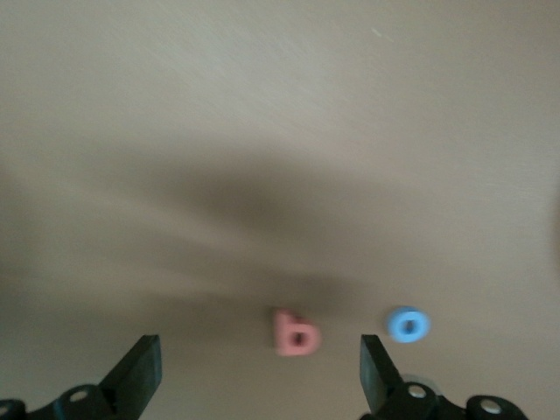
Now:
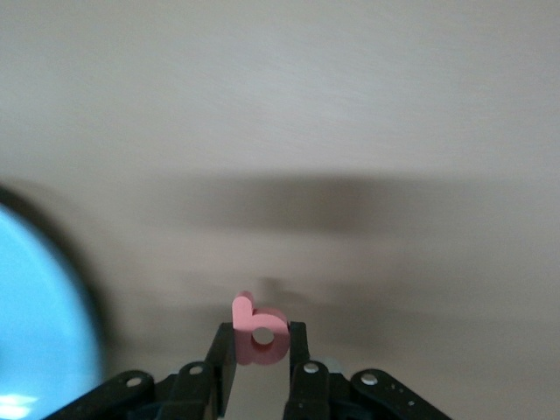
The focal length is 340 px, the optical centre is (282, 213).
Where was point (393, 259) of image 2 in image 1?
[253, 245]
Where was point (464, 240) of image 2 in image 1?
[311, 243]
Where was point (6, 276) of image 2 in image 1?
out of view
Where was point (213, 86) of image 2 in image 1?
[131, 46]
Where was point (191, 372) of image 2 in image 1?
on the gripper
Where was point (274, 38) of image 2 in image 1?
[200, 26]
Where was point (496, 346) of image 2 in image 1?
[314, 331]
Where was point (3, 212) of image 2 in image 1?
out of view
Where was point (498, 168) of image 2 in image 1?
[350, 194]
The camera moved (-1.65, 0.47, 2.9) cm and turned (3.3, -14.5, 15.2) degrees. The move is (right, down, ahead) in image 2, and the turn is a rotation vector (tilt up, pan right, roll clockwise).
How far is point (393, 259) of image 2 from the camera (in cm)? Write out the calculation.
Same point in image 1: (253, 245)
Lens distortion: small
Without the rotation = (253, 245) rotated by (-3.3, 14.5, -15.2) degrees = (351, 260)
Disparity in x = 351 - 393 = -42 px
Pixels from centre = 351 - 282 = 69 px
Depth = (focal length × move right - pixels from centre × move ahead) / disparity = (340 × (-1.65) - 69 × 2.9) / (-42) = (-561 - 200.1) / (-42) = -761.1 / (-42) = 18.1 cm
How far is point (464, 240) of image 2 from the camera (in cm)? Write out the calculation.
Same point in image 1: (311, 243)
Lens distortion: small
Without the rotation = (311, 243) rotated by (-3.3, 14.5, -15.2) degrees = (411, 244)
Disparity in x = 411 - 464 = -53 px
Pixels from centre = 411 - 282 = 129 px
Depth = (focal length × move right - pixels from centre × move ahead) / disparity = (340 × (-1.65) - 129 × 2.9) / (-53) = (-561 - 374.1) / (-53) = -935.1 / (-53) = 17.6 cm
